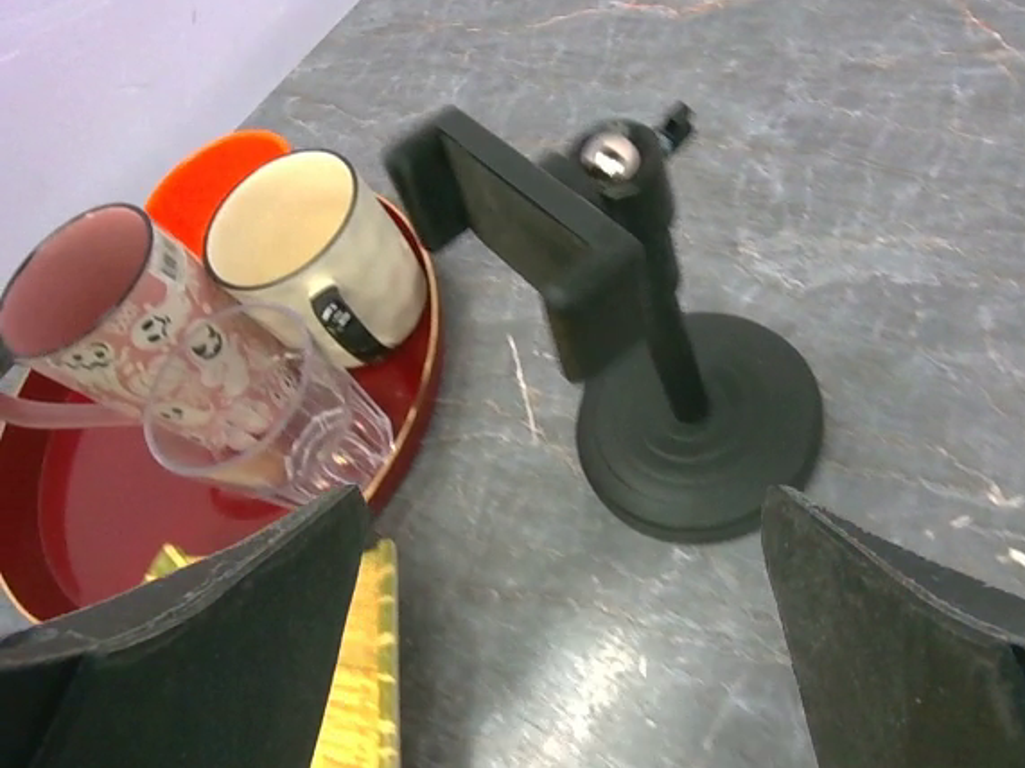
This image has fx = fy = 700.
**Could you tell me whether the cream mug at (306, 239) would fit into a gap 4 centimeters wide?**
No

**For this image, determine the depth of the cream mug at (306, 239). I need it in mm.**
Somewhere near 353 millimeters.

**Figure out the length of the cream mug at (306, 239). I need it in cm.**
Around 11.6 centimeters, longest side.

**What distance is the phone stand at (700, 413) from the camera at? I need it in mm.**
The camera is 305 millimeters from the phone stand at (700, 413).

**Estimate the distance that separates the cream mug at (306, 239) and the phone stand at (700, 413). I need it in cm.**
Estimated: 21.4 centimeters.

